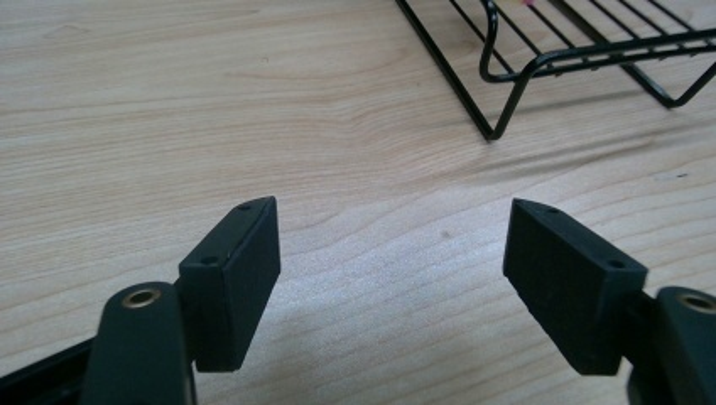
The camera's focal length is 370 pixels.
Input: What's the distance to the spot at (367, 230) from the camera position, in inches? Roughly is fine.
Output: 6 inches.
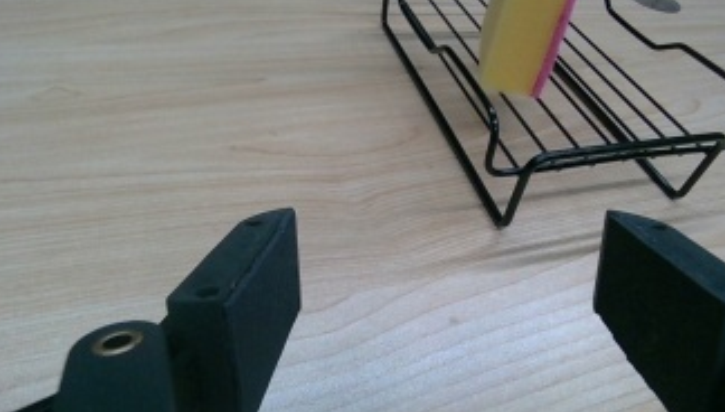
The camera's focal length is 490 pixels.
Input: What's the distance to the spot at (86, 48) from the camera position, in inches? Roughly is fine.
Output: 11 inches.
